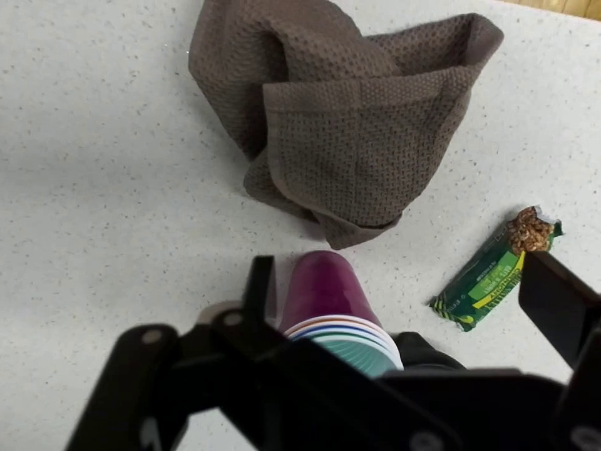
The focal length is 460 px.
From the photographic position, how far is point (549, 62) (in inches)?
13.52

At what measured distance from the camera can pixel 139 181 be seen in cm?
38.1

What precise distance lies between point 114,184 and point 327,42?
216 mm

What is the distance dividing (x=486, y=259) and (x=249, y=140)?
0.229m

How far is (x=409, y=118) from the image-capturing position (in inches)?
11.87

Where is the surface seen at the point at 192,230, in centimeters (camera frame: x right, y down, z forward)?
(-9.3, 0.5, 40.0)

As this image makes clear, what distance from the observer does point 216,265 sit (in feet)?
1.362

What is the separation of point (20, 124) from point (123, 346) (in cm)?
32.5

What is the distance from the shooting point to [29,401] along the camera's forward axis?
18.94 inches

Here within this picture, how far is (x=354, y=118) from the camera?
295 millimetres

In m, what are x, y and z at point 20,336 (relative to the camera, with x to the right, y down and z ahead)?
(-0.266, 0.106, 0.445)

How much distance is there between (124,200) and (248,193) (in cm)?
11.1

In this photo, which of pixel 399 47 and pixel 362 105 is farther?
pixel 399 47

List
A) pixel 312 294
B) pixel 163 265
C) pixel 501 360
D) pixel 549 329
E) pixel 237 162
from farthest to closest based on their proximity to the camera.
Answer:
1. pixel 501 360
2. pixel 163 265
3. pixel 237 162
4. pixel 312 294
5. pixel 549 329

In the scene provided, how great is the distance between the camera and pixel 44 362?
46.0 centimetres

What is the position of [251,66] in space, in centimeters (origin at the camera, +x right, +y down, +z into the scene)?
(-3.1, -10.3, 29.7)

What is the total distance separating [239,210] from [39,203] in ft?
0.543

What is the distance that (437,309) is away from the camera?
0.428 metres

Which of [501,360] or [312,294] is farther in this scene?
[501,360]

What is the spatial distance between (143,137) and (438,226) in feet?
0.847

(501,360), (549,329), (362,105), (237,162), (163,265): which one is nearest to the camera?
(549,329)

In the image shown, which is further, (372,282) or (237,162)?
(372,282)

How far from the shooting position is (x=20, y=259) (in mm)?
410
